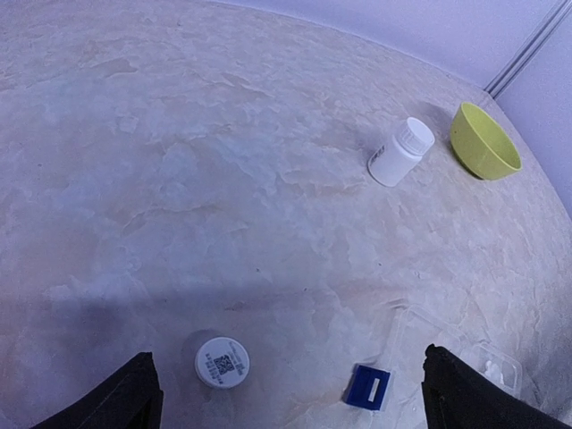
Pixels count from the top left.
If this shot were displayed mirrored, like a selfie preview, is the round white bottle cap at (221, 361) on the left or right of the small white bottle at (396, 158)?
right
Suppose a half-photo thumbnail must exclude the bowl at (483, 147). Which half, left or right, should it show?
left
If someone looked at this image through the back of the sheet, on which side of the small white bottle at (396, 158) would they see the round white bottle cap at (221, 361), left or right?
right
